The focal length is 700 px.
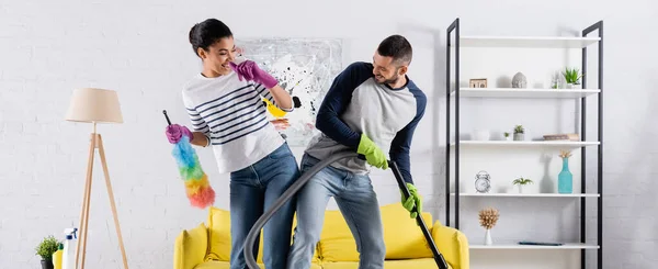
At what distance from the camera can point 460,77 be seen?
190 inches

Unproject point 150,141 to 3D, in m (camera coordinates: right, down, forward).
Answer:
(-1.22, 0.05, 4.79)

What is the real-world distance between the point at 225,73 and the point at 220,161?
0.34m

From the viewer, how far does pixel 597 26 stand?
4652 millimetres

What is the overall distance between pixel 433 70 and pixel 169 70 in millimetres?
1819

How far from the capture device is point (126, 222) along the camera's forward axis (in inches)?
189

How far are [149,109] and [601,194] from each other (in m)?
3.09

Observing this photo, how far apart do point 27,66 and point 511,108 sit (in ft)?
11.0

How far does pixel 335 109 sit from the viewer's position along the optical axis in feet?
9.01

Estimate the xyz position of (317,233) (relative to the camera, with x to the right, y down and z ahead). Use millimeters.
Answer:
(-44, 381, 2689)

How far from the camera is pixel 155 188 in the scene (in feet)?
15.7

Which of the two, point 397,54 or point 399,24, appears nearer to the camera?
point 397,54

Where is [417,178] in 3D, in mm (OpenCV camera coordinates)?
(612, 304, 4836)

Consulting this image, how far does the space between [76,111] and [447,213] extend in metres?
2.49

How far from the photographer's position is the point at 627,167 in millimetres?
4891

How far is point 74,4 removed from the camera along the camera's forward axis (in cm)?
479

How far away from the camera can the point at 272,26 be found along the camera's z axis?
15.7 ft

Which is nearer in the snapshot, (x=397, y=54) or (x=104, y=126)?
(x=397, y=54)

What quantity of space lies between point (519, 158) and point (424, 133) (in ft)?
2.24

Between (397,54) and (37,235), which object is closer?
(397,54)

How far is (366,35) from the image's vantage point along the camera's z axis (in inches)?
190
